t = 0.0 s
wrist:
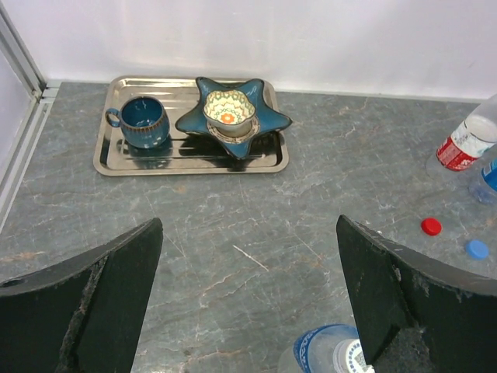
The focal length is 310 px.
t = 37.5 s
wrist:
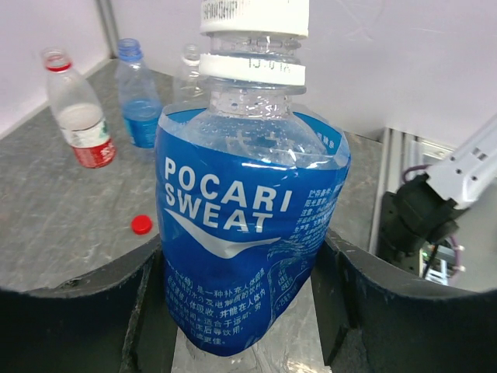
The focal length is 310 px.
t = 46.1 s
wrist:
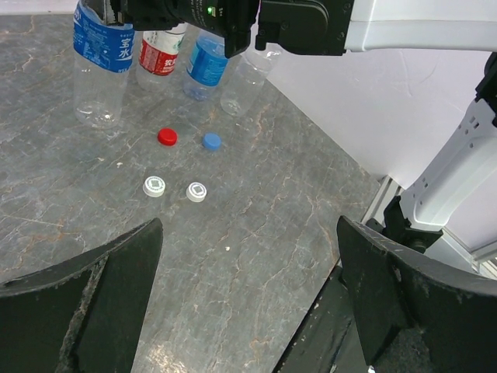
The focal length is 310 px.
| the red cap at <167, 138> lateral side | Left |
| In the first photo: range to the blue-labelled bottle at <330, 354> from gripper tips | 0.158 meters |
